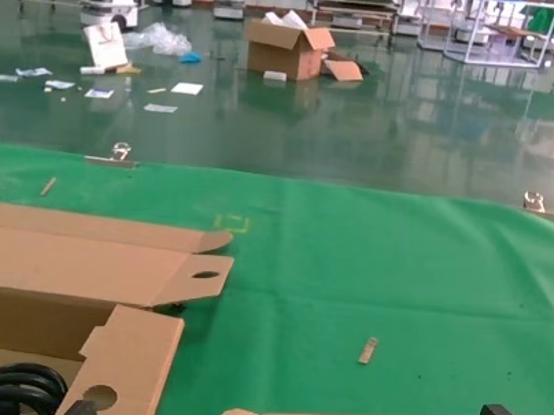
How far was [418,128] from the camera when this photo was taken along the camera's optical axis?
3.63 metres

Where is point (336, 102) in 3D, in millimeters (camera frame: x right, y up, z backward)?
(435, 777, -3947)

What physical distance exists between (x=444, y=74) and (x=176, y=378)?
4.92 m

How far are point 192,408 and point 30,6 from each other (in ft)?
21.76

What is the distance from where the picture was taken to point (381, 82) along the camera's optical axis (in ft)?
14.70

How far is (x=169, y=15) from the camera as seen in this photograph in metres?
5.96

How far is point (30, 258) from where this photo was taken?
1.559ft

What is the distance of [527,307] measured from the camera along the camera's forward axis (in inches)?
21.06

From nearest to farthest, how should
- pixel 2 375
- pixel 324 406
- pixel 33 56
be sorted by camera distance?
pixel 2 375 < pixel 324 406 < pixel 33 56

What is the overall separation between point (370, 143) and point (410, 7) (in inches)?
117.74

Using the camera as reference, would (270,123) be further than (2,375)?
Yes

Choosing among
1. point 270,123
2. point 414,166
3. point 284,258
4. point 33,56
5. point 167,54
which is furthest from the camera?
point 167,54

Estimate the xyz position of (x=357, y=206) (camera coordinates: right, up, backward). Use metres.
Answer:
(0.103, 0.002, -0.703)

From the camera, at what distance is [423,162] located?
3.12 metres

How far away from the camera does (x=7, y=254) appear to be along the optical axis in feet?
1.56

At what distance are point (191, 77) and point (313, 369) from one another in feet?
13.00

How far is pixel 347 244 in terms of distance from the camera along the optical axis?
24.21 inches

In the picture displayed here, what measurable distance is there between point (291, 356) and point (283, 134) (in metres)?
2.91

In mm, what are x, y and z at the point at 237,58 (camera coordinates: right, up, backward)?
(-353, 1343, -4775)

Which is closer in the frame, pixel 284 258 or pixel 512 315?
pixel 512 315

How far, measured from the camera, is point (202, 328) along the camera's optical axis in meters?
0.46

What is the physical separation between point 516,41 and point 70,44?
447.6cm

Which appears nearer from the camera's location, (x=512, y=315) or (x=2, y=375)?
(x=2, y=375)
